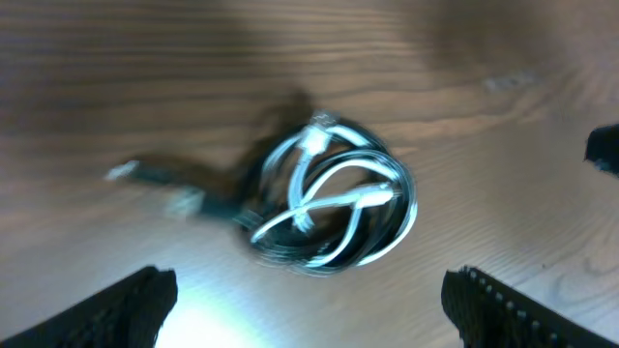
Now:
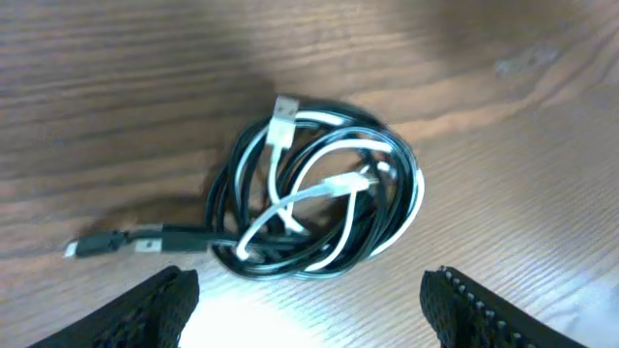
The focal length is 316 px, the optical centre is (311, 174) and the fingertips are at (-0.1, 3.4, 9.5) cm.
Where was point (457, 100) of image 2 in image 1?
[452, 108]
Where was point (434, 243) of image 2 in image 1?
[419, 230]
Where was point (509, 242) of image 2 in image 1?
[479, 235]
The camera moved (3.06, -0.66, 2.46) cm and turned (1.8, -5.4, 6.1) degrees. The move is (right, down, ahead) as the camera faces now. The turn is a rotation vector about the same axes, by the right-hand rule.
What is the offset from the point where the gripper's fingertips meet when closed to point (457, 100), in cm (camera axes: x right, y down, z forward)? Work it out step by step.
In image 1: (452, 108)
Lens distortion: small
Without the rotation = (452, 108) rotated by (-1.8, 5.4, -6.1) degrees = (480, 99)
Shift in x = 480 - 457 = 23 px
Pixels from centre = 480 - 311 = 169 px
Depth = (focal length · move right - pixels from centre · move ahead) / shift = (316 · 3.06 - 169 · 2.46) / 23 = (966.96 - 415.74) / 23 = 551.22 / 23 = 24.0 cm
Right of the camera = (x - centre x) · depth / focal length = (457 - 311) · 24.0 / 316 = 11.1 cm
Down from the camera = (y - centre y) · depth / focal length = (100 - 174) · 24.0 / 316 = -5.6 cm
From the fingertips = (right, down, depth) - fingertips = (11.1, -5.6, 24.0) - (-0.1, 3.4, 9.5) = (11.2, -9.0, 14.5) cm
Would closing now pinch that exact spot? no
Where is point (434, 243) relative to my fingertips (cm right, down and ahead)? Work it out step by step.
In image 1: (419, 230)
Lens distortion: small
Without the rotation = (419, 230) rotated by (-1.8, 5.4, -6.1) degrees = (460, 229)
Shift in x = 460 - 434 = 26 px
Pixels from centre = 460 - 311 = 149 px
Depth = (focal length · move right - pixels from centre · move ahead) / shift = (316 · 3.06 - 149 · 2.46) / 26 = (966.96 - 366.54) / 26 = 600.42 / 26 = 23.1 cm
Right of the camera = (x - centre x) · depth / focal length = (434 - 311) · 23.1 / 316 = 9.0 cm
Down from the camera = (y - centre y) · depth / focal length = (243 - 174) · 23.1 / 316 = 5.0 cm
From the fingertips = (right, down, depth) - fingertips = (9.0, 5.0, 23.1) - (-0.1, 3.4, 9.5) = (9.1, 1.6, 13.6) cm
Would closing now pinch that exact spot? no
